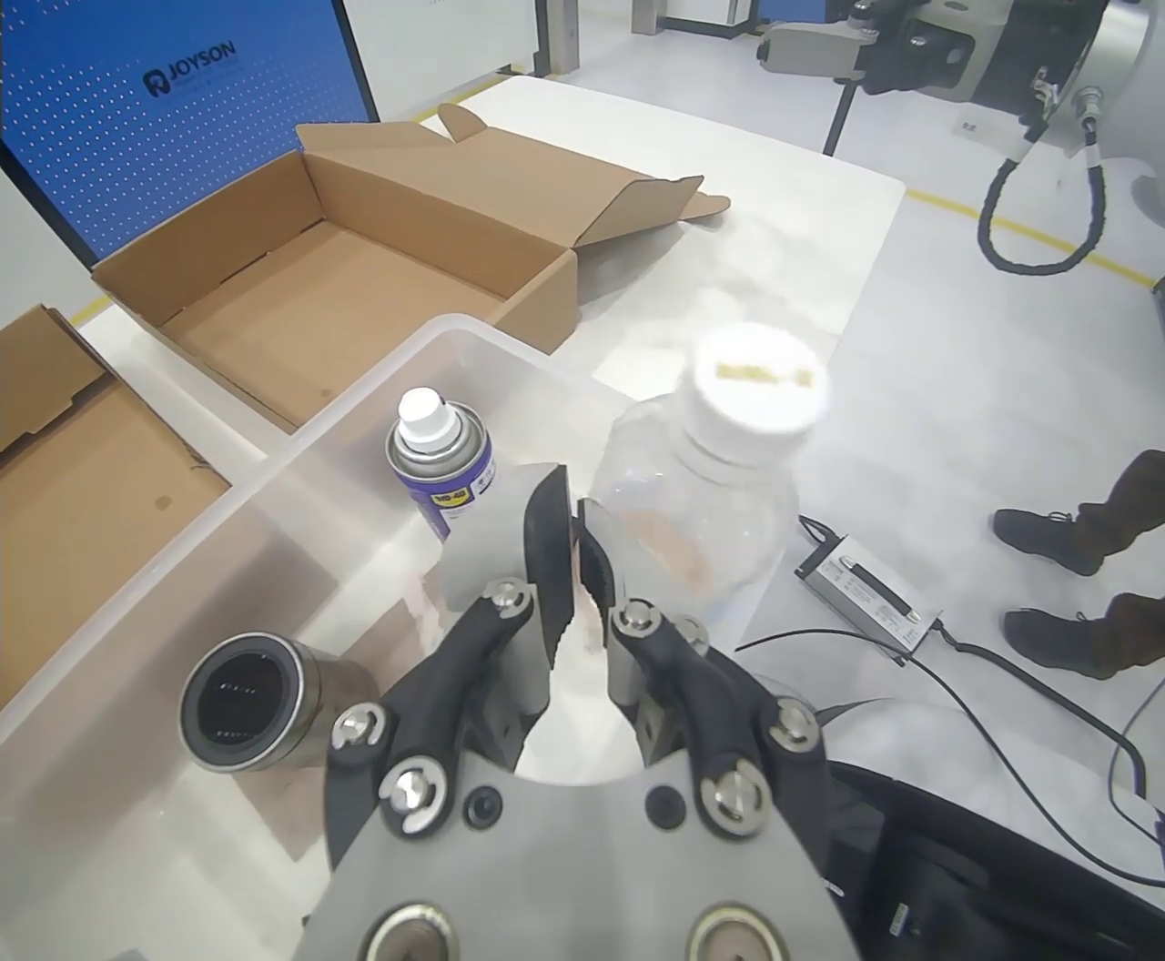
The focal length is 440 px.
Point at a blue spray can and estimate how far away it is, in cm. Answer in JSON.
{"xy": [441, 463], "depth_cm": 17.2}
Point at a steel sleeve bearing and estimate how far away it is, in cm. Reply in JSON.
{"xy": [255, 703], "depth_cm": 17.4}
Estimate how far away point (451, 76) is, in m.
2.387
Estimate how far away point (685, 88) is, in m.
2.617
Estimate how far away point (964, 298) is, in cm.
152.1
